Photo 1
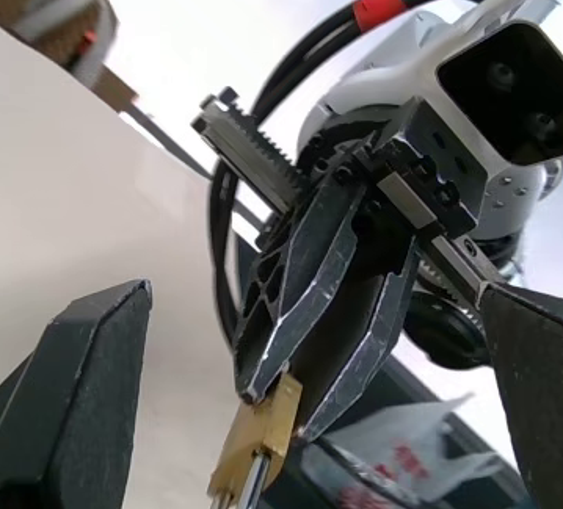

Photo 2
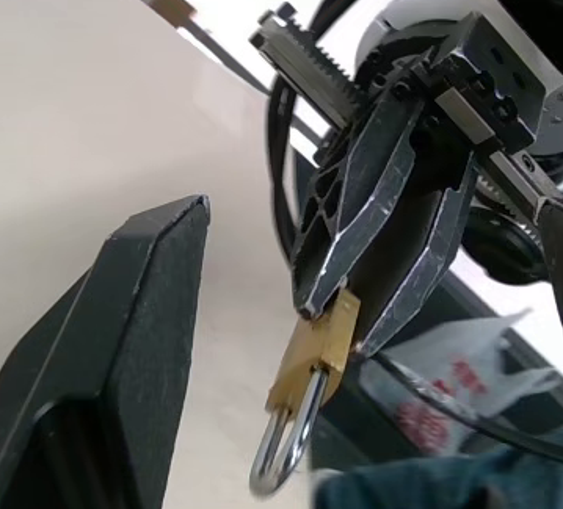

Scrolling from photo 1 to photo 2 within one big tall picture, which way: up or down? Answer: Down
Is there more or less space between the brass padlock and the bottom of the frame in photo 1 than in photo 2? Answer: Less
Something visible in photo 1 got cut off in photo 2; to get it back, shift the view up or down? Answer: Up
